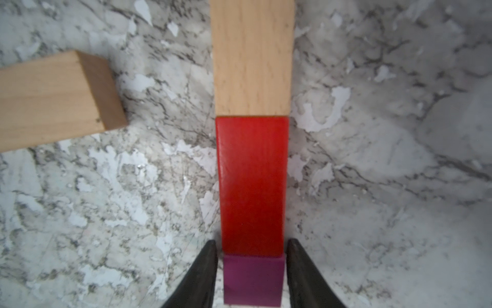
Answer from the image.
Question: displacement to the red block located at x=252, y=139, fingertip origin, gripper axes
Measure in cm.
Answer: 0.1 cm to the right, then 6.2 cm up, then 0.1 cm forward

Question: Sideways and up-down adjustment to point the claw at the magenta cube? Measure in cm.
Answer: 0.3 cm to the right, then 0.1 cm down

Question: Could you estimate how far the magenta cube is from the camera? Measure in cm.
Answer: 8.6 cm

